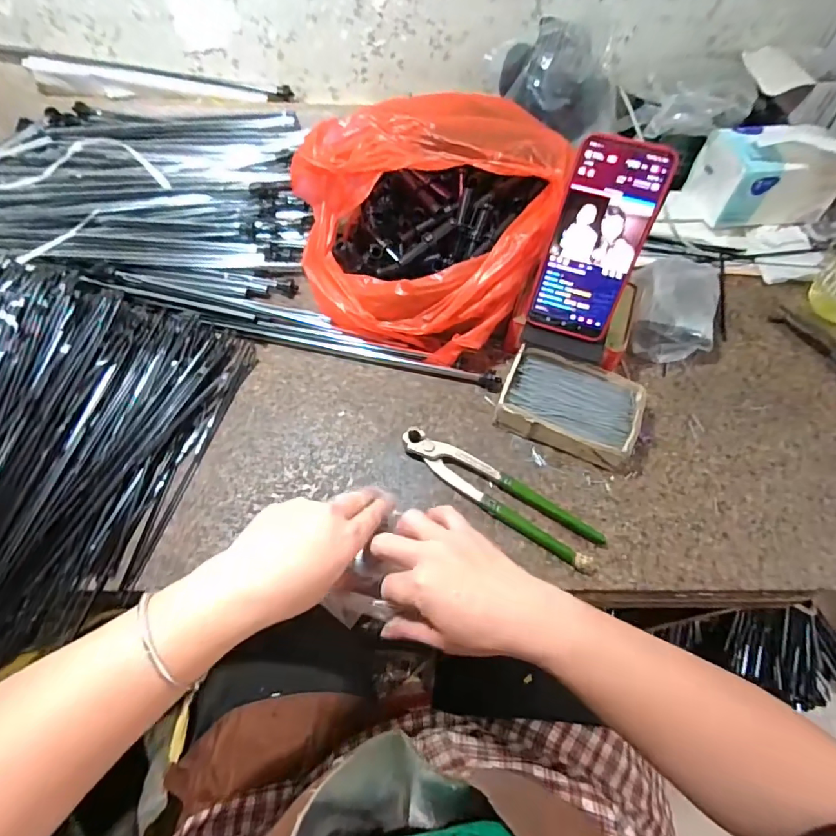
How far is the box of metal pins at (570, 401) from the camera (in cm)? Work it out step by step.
Opposite edges: (503, 382), (640, 436)
True span across the view ≈ 14.5 cm
Span in pixels = √((640 − 503)² + (436 − 382)²) = 147 px
Focal length ≈ 470 px
Distance from the camera = focal length × true span / span in pixels = 470 × 14.5 / 147 = 46.4 cm
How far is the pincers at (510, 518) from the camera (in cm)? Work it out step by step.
Opposite edges: (401, 437), (593, 559)
True span across the view ≈ 20.8 cm
Span in pixels = √((593 − 401)² + (559 − 437)²) = 227 px
Distance from the camera = focal length × true span / span in pixels = 470 × 20.8 / 227 = 43.1 cm
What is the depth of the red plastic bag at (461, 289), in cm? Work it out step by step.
Opposite edges: (290, 164), (572, 164)
True span across the view ≈ 30.1 cm
Span in pixels = 572 − 290 = 282 px
Distance from the camera = focal length × true span / span in pixels = 470 × 30.1 / 282 = 50.2 cm
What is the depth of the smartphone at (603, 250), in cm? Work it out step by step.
Opposite edges: (633, 139), (571, 336)
True span across the view ≈ 18.3 cm
Span in pixels = √((633 − 571)² + (336 − 139)²) = 207 px
Distance from the camera = focal length × true span / span in pixels = 470 × 18.3 / 207 = 41.6 cm
